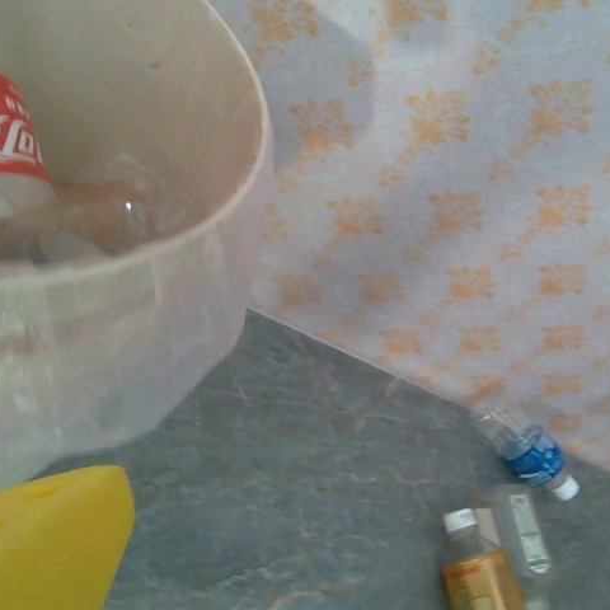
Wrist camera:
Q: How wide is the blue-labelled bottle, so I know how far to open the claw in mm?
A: 62
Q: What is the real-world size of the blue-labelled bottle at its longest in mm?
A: 158
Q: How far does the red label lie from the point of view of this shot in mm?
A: 199
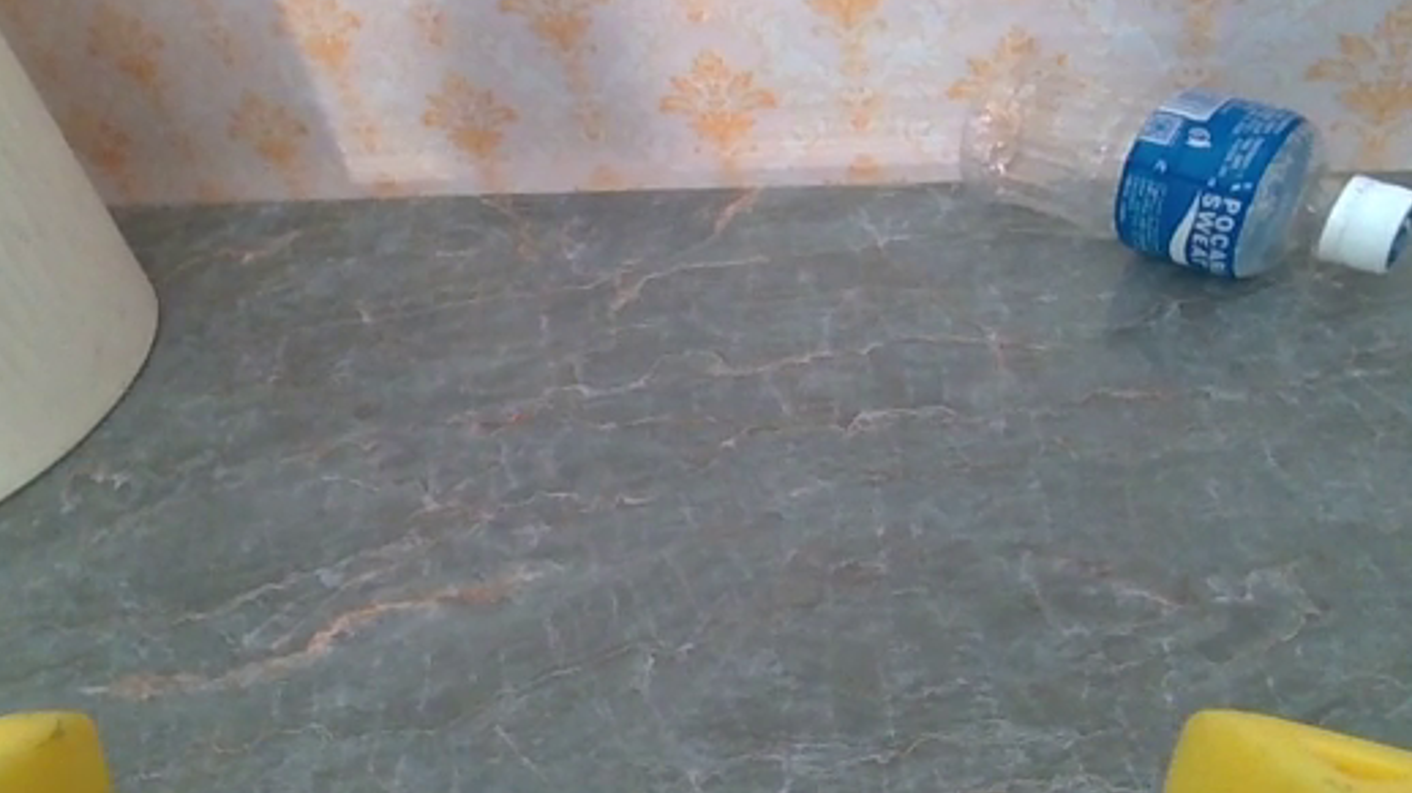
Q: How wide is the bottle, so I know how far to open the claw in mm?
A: 62
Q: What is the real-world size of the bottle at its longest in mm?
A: 164
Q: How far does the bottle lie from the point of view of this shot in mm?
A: 378
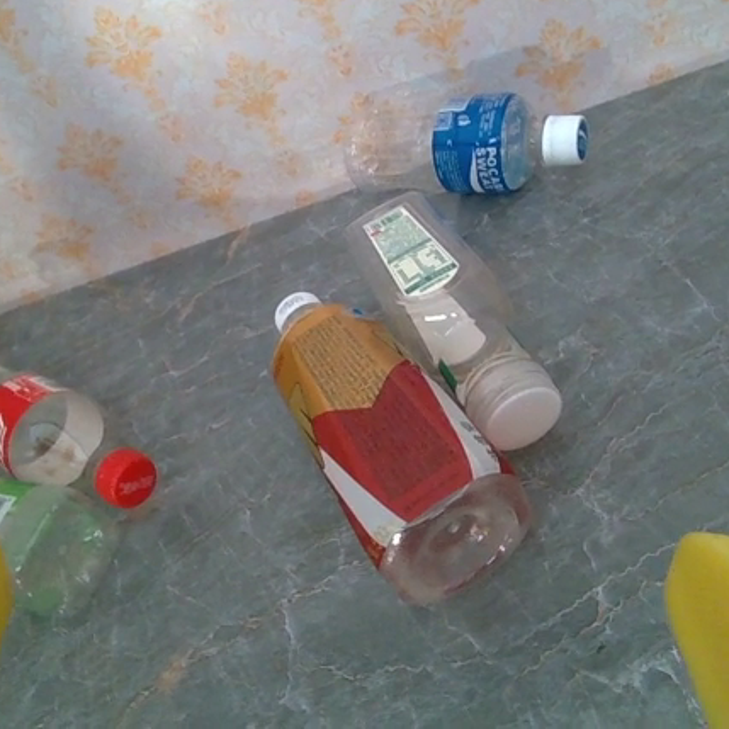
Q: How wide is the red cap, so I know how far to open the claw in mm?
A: 32
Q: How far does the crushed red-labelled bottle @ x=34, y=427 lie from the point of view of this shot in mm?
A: 383
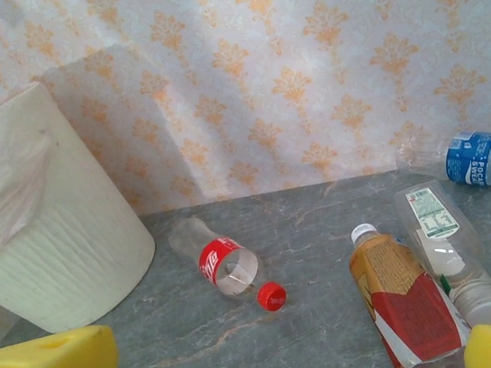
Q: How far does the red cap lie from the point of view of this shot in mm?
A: 380
